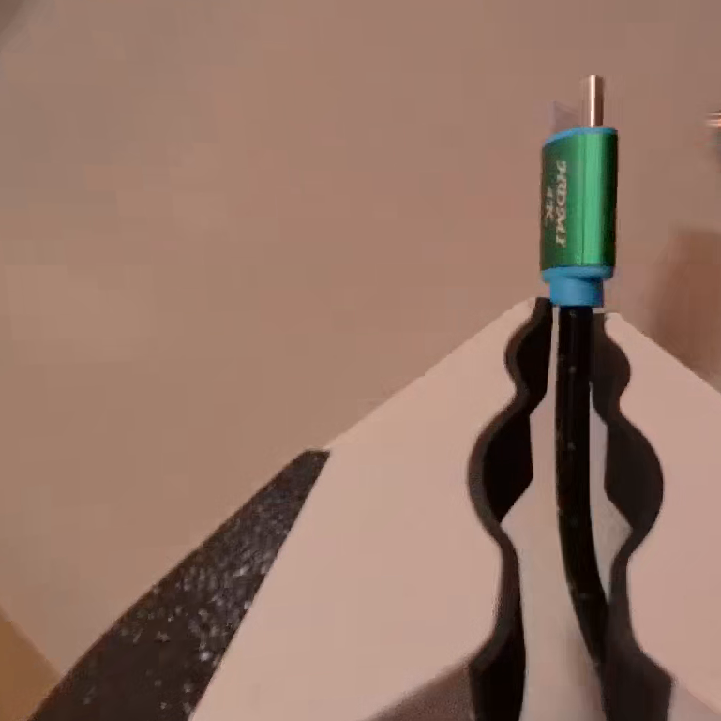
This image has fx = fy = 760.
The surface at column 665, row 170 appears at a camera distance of 19.1 cm.
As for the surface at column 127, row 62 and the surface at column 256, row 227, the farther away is the surface at column 127, row 62.
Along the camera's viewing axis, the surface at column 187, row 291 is 25.6 cm out.
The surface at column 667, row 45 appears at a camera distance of 20.3 cm.
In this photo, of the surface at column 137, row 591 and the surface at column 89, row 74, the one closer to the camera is the surface at column 137, row 591.
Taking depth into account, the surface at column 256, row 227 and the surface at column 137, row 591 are 11.0 cm apart.
